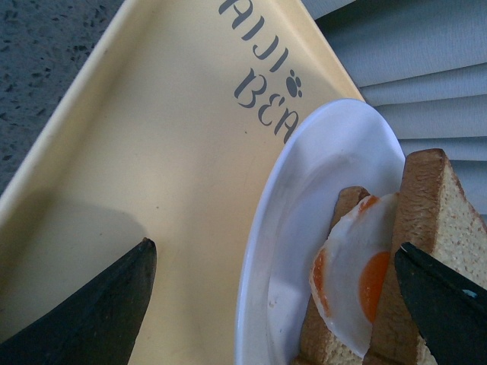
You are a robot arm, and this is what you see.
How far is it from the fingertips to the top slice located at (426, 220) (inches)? 3.5
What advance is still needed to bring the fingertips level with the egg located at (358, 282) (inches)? 1.0
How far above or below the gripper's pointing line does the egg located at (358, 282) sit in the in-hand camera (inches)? down: 1.7
